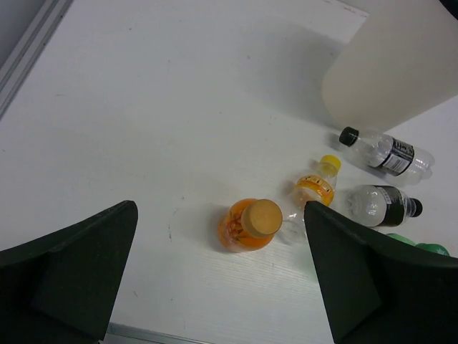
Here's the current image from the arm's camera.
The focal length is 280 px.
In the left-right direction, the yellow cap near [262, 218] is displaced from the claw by 3.8 cm to the right.
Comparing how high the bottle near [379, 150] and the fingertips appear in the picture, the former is higher.
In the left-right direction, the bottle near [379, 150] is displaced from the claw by 24.4 cm to the right.
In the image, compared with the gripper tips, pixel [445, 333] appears lower.
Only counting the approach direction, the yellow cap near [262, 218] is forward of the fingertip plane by 6.5 cm.
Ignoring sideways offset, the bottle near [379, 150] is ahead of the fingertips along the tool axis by 23.0 cm.
